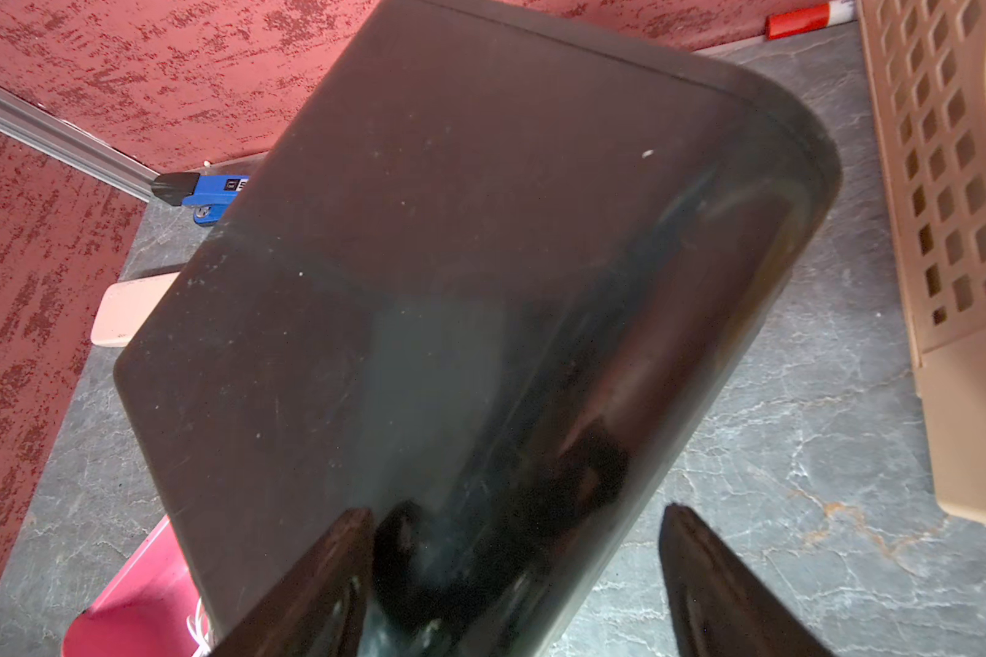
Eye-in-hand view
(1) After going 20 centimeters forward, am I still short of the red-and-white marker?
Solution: Yep.
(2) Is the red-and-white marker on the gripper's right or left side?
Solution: Right.
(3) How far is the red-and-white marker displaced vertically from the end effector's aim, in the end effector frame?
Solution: 12.4 centimeters up.
